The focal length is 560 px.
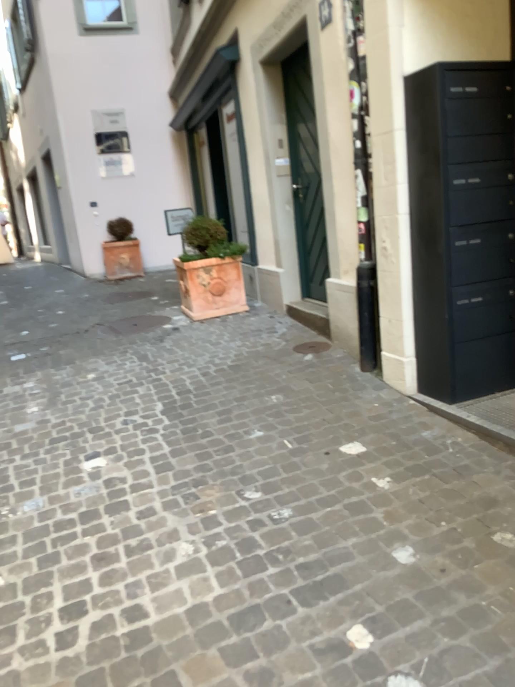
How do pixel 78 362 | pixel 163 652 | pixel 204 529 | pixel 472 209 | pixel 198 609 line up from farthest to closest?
pixel 78 362 > pixel 472 209 > pixel 204 529 > pixel 198 609 > pixel 163 652

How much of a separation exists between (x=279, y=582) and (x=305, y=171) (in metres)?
3.69

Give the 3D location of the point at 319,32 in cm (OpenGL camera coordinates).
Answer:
(37, 188, -342)

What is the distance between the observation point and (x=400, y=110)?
2.86m

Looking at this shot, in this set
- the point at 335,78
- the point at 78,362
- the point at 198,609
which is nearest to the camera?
the point at 198,609

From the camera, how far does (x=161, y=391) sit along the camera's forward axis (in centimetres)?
363

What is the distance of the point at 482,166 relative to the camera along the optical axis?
9.29 ft

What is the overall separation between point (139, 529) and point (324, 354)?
6.78 ft

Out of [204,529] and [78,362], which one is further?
[78,362]

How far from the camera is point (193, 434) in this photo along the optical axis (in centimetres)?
302

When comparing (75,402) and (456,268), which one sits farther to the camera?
(75,402)

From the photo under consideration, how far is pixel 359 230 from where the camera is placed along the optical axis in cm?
349

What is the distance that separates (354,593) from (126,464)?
1.36 m

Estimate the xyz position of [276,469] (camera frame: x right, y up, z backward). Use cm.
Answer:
(8, -59, -261)

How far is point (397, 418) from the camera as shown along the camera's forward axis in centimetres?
297

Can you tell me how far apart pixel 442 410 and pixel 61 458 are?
1995mm

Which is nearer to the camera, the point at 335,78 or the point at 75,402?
the point at 335,78

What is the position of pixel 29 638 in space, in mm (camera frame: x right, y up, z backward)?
(-724, -939, -1777)

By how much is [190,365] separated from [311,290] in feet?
4.58

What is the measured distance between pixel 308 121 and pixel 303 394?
2452 millimetres

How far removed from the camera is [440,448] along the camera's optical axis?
2.65 meters

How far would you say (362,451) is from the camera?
269 centimetres

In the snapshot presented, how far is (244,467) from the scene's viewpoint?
266 cm
